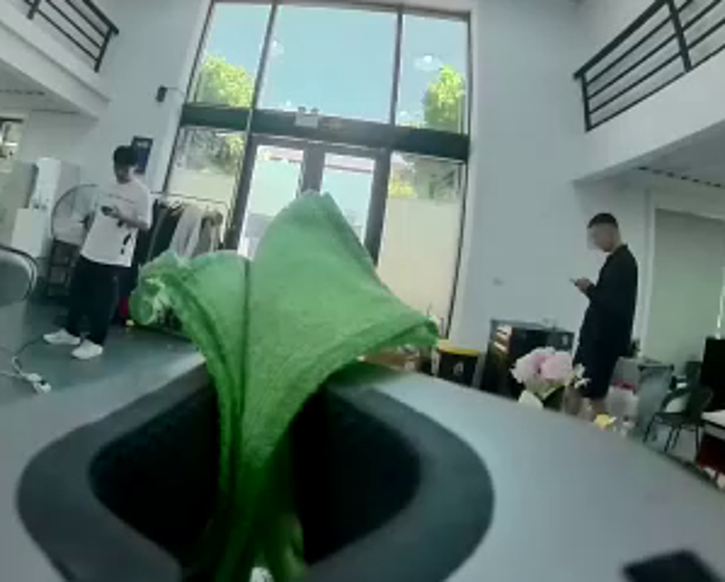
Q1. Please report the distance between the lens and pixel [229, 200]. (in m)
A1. 3.63 meters

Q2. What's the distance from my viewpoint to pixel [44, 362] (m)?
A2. 1.95 meters

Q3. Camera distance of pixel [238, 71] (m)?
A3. 3.49 meters

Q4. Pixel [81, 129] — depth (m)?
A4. 3.14 meters

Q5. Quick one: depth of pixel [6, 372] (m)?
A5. 1.63 meters

